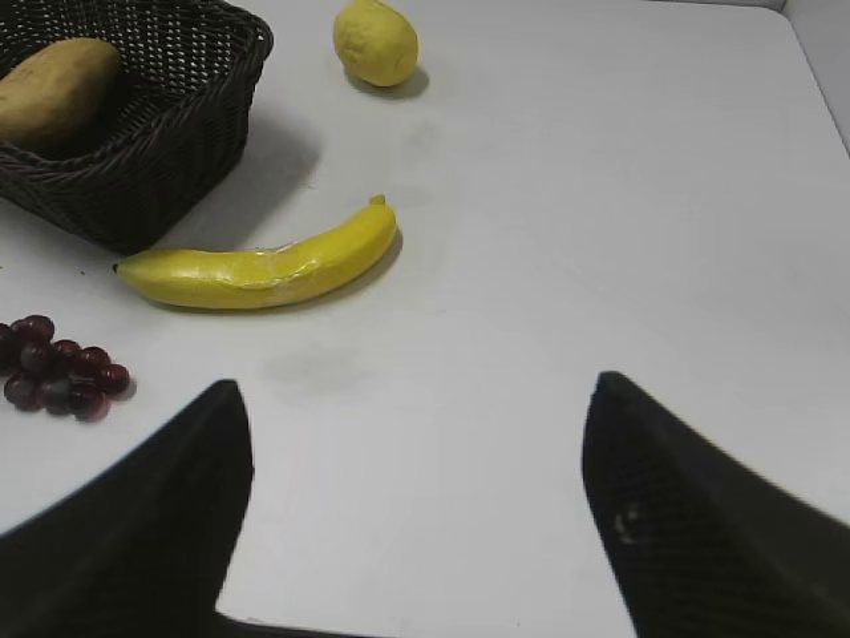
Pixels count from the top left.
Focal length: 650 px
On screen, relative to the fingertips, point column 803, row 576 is lower.
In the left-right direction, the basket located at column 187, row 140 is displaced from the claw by 12.9 centimetres to the left.
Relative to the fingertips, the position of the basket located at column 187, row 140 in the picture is higher.
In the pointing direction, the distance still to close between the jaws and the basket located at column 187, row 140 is 28.4 centimetres.
